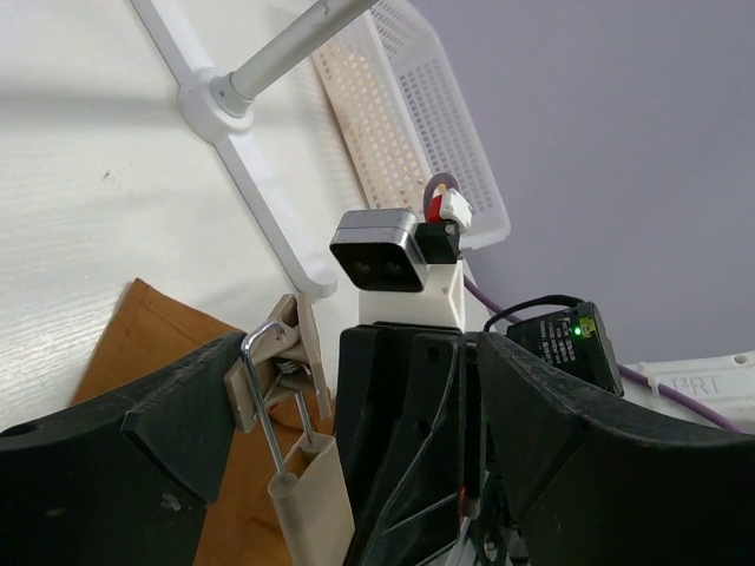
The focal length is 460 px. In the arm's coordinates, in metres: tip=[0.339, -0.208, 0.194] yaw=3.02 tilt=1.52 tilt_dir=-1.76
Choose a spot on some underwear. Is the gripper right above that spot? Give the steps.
Underwear: at (152, 341)
Going straight down, the gripper lands at: (91, 439)
Error right in the picture ~ 0.015 m
Error up in the picture ~ 0.064 m
Picture right, in the arm's axes = (cos(yaw), sin(yaw)) = (cos(3.02), sin(3.02)) = (-0.993, 0.121)
Picture up, in the arm's axes = (-sin(yaw), cos(yaw)) = (-0.121, -0.993)
Move = error right * picture right + error up * picture up = 0.015 * (-0.993, 0.121) + 0.064 * (-0.121, -0.993) = (-0.023, -0.062) m
Goal = tip + move = (0.339, -0.208) + (-0.023, -0.062) = (0.316, -0.270) m
Length of the move = sqrt((-0.023)**2 + (-0.062)**2) = 0.066 m
Lined up (within 0.02 m)? 0.066 >= 0.02, so no
